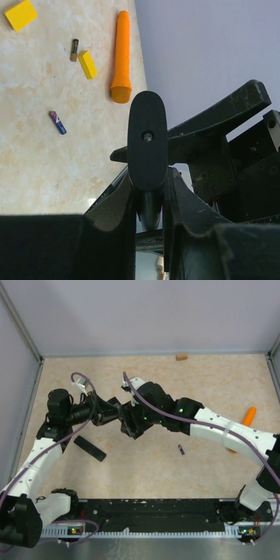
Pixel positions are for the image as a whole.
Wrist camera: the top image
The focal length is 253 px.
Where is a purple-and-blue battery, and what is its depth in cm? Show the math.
Location: (57, 122)
Edges: (51, 111), (64, 134)
Size in pixels = √((64 − 51)² + (134 − 111)²) = 26 px
True size ≈ 4.6 cm
Distance from the camera = focal length × true size ÷ size in pixels = 253 × 4.6 ÷ 26 = 44.8 cm
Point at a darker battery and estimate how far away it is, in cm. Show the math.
Location: (74, 50)
Edges: (73, 61), (76, 38)
Size in pixels = √((76 − 73)² + (61 − 38)²) = 23 px
True size ≈ 4.3 cm
Distance from the camera = focal length × true size ÷ size in pixels = 253 × 4.3 ÷ 23 = 47.3 cm
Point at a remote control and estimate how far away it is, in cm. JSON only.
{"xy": [147, 134], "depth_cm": 9.7}
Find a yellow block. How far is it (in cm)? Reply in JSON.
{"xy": [88, 64], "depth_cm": 49.1}
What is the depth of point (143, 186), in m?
0.09
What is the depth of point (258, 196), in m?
0.17
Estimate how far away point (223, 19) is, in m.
0.73
